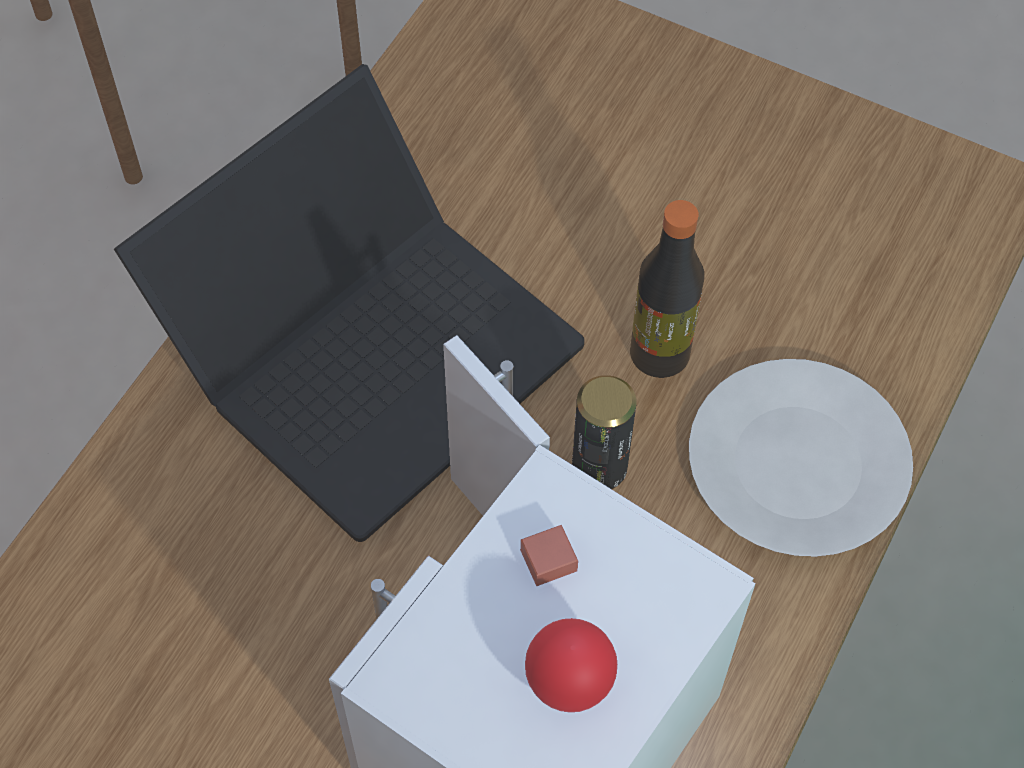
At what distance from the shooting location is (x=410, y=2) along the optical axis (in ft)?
9.113

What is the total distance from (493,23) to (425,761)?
3.120 ft

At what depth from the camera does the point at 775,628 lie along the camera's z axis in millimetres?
1527

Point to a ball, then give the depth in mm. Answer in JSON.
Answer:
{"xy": [571, 665], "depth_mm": 1180}

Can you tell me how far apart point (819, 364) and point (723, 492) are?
0.170 m

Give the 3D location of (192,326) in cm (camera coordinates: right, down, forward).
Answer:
(-30.1, -5.4, 159.1)

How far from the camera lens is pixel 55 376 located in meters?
2.411

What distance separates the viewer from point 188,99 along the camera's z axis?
8.763ft

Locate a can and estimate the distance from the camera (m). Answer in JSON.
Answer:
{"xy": [604, 429], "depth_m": 1.487}

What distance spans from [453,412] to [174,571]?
1.014 ft

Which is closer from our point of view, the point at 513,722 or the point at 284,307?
the point at 513,722

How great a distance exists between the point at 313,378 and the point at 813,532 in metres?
0.501

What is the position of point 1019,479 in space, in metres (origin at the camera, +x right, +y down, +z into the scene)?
(0.703, 0.132, 2.335)

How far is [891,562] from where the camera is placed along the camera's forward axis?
227.0cm

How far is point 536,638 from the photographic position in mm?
1204

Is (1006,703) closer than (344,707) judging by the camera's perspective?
No

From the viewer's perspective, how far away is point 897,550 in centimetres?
227.9

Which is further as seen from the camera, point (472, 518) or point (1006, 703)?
point (1006, 703)

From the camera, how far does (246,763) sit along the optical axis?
1461 mm
